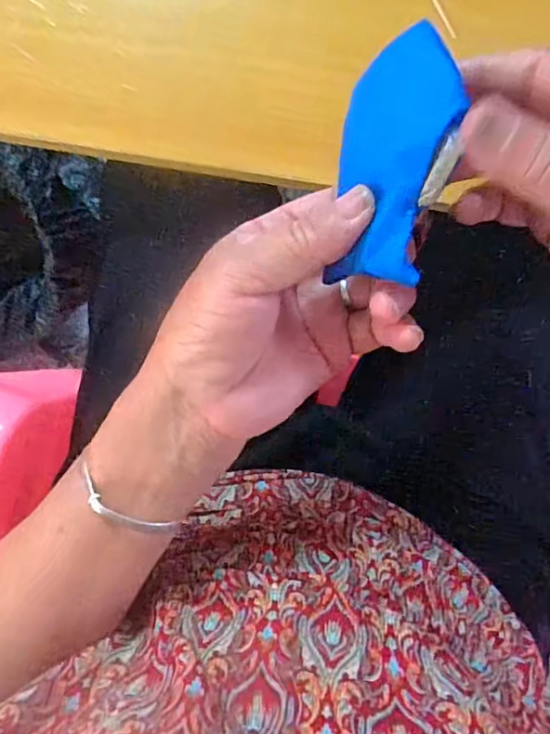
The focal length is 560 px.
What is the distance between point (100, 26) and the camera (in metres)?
0.31

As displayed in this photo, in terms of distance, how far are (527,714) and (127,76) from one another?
0.41 metres

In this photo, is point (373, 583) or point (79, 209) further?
point (79, 209)

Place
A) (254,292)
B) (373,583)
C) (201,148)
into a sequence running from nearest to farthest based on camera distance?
(254,292), (373,583), (201,148)

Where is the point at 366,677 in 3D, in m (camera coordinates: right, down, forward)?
(0.040, 0.137, 0.246)

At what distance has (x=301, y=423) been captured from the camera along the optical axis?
462mm

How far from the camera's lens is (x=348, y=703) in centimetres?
23.4

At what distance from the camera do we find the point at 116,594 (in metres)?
0.26

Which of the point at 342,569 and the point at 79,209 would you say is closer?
the point at 342,569

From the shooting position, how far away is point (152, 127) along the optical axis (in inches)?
13.00

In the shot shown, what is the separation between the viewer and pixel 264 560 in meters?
0.30

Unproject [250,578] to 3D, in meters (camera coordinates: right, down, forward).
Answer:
(-0.013, 0.108, 0.285)

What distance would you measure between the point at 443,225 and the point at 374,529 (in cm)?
23.2

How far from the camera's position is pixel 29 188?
54.4cm

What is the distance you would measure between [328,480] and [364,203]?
0.21 m

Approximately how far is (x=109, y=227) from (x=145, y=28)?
26.6 cm

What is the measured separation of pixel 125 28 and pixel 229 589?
1.028 ft

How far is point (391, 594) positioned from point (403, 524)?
0.188 feet

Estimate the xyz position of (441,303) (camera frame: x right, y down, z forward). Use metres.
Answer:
(0.127, -0.048, 0.423)

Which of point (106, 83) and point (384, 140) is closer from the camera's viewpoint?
point (384, 140)

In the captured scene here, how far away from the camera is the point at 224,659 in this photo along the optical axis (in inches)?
9.93

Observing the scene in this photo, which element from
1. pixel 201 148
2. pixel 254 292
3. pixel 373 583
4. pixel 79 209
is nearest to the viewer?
pixel 254 292

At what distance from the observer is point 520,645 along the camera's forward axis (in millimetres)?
333
